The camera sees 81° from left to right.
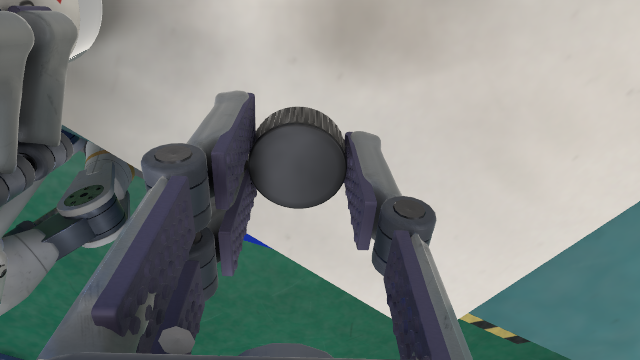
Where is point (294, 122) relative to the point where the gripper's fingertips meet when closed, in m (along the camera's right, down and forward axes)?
(-0.001, -0.017, -0.007)

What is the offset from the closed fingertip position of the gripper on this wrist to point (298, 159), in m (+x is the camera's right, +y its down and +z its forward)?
(0.000, -0.005, -0.001)

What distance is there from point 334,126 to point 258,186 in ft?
0.116

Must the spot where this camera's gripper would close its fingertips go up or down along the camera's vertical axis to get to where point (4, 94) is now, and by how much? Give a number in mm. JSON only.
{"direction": "up", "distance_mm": 22}

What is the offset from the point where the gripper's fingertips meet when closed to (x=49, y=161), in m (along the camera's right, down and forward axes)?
(-0.091, -0.004, 0.005)

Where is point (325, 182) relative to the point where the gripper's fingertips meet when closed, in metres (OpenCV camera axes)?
(0.010, 0.003, 0.005)

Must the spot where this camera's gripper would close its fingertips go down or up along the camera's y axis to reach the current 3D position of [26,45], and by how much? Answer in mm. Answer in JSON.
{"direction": "up", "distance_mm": 36}

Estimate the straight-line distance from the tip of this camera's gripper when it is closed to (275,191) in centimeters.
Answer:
1.3

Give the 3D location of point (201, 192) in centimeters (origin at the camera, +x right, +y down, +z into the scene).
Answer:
(-2.9, 0.3, 9.2)

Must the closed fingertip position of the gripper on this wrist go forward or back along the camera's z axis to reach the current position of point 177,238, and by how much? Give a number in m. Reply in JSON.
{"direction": "back", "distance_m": 0.053}

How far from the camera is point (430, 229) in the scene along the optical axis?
97 millimetres

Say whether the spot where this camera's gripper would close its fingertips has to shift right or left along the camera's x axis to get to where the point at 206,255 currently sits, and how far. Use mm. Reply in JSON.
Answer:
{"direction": "left", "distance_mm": 23}

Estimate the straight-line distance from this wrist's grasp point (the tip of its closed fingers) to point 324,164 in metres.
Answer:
0.010

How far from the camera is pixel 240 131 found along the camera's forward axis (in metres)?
0.112

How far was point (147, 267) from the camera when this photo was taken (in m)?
0.063

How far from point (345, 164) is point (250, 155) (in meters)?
0.034

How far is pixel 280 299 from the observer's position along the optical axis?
4.602ft

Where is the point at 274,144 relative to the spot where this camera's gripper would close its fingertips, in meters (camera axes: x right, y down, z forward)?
(-0.008, -0.010, -0.004)

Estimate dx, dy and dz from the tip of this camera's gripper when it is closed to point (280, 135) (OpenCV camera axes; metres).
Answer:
(-0.006, -0.013, -0.006)

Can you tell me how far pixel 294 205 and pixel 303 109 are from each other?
0.036m
